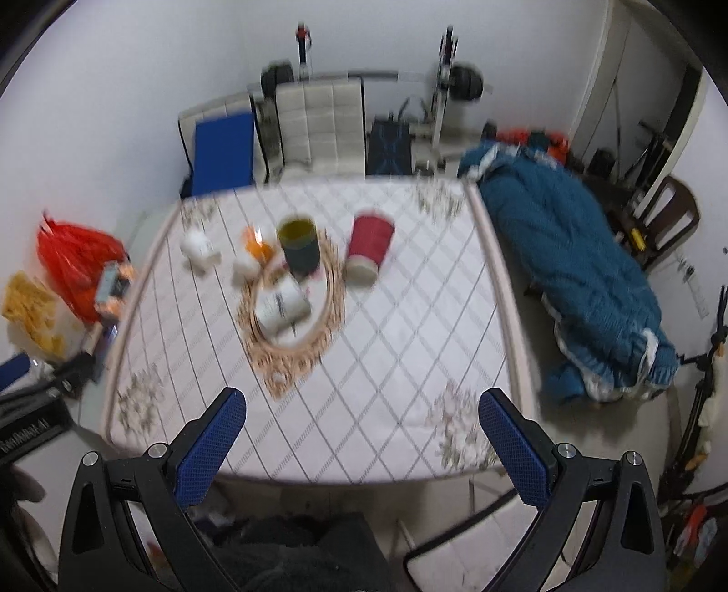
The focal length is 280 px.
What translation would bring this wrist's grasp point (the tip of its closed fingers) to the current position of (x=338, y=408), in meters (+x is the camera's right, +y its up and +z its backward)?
(-0.039, -0.125, -0.311)

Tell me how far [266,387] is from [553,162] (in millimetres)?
2269

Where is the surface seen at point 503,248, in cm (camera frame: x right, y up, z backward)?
(83.5, 35.6, -146.8)

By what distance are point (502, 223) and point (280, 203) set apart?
45.53 inches

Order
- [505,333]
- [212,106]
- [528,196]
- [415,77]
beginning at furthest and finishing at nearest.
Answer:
[415,77] → [528,196] → [212,106] → [505,333]

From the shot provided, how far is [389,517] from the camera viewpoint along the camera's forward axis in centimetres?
89.6

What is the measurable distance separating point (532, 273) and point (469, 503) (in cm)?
105.5

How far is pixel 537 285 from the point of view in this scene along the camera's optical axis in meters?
1.125

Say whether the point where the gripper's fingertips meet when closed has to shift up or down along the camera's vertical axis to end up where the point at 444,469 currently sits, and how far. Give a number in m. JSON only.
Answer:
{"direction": "down", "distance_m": 0.222}

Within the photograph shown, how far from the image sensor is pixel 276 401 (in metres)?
0.444

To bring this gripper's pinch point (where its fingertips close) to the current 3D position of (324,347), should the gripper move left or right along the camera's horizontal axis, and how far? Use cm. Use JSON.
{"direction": "left", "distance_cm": 6.6}

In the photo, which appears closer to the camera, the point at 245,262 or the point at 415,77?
the point at 245,262

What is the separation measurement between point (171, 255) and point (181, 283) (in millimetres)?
118

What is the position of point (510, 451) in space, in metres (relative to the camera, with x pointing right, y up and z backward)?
(0.052, -0.049, -0.079)

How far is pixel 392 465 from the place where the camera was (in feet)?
1.292

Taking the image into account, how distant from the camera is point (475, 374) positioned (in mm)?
461

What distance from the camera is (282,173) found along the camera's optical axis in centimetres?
120.3

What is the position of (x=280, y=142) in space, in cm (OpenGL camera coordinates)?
(-38.5, 79.9, -113.5)

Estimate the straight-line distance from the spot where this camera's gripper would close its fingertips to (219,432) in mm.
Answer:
69

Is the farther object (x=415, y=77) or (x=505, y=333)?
(x=415, y=77)

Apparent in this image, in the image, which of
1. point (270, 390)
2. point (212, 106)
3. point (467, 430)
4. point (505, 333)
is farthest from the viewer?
point (212, 106)

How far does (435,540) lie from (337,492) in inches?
19.51

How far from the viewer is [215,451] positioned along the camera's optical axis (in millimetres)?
81

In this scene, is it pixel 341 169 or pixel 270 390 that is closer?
pixel 270 390

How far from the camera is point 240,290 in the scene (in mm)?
548

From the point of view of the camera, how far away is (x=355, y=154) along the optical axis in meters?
1.216

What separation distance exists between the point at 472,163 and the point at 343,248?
1.378 metres
